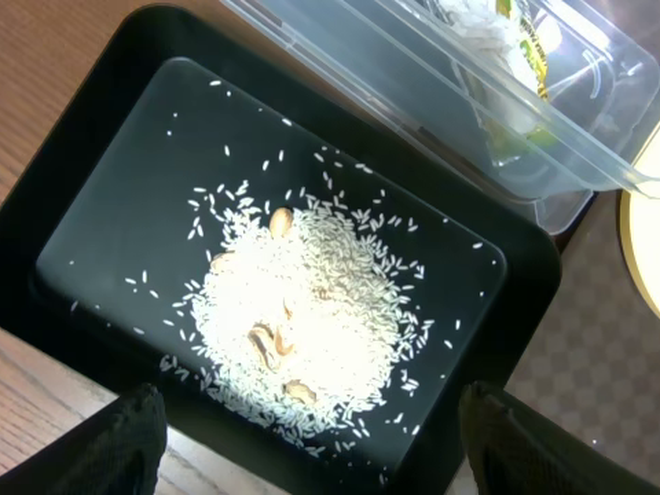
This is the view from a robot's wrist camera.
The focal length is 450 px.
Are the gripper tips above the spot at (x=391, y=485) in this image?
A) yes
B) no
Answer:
A) yes
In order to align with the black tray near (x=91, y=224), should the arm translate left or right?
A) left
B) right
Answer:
A) left
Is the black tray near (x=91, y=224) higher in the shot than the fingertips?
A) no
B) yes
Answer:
B) yes
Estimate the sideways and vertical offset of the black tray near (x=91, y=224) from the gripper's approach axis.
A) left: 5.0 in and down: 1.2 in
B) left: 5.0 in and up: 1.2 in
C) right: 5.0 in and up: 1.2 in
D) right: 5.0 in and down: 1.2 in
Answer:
A) left: 5.0 in and down: 1.2 in
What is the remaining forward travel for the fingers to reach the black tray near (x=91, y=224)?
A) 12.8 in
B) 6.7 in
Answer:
B) 6.7 in
